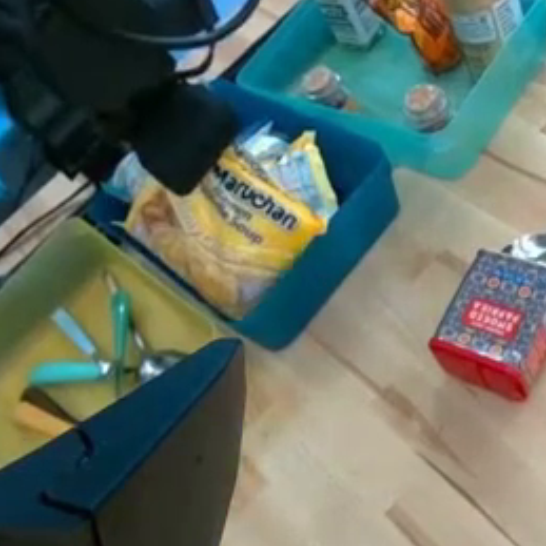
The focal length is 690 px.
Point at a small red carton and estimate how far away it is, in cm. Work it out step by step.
Location: (509, 310)
Edges: (472, 382), (531, 263)
Apparent size = sqrt((531 - 472)^2 + (382 - 263)^2) = 133 px
Physical size ≈ 8.7 cm
Depth = focal length * physical size / apparent size = 690 * 8.7 / 133 = 45.1 cm
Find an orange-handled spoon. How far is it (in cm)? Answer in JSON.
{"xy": [536, 247], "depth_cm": 50.3}
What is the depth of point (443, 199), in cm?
57.7
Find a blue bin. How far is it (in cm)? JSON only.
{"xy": [298, 296], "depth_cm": 53.1}
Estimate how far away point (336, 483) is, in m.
0.47
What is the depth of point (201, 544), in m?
0.09
